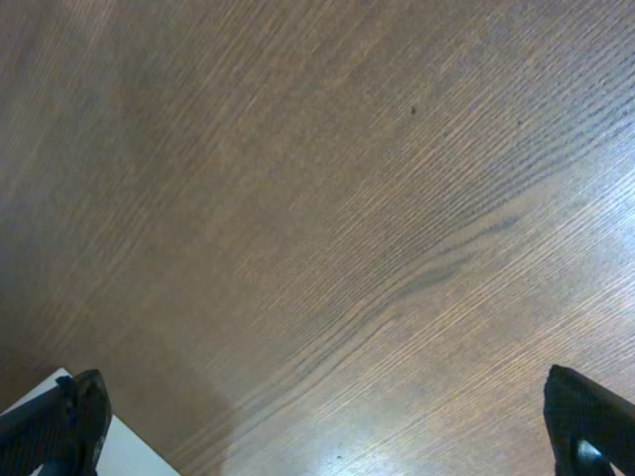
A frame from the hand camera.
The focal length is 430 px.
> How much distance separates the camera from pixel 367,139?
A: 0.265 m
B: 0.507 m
A: 0.265 m
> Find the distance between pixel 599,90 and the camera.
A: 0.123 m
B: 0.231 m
B: 0.231 m
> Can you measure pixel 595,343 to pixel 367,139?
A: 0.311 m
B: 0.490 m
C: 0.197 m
C: 0.197 m
